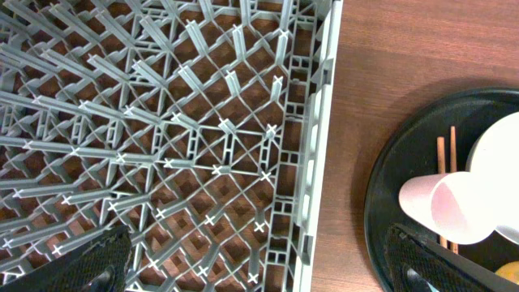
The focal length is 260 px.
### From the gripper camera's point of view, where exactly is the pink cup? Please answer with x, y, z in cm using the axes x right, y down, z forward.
20.7, 5.9, 29.1

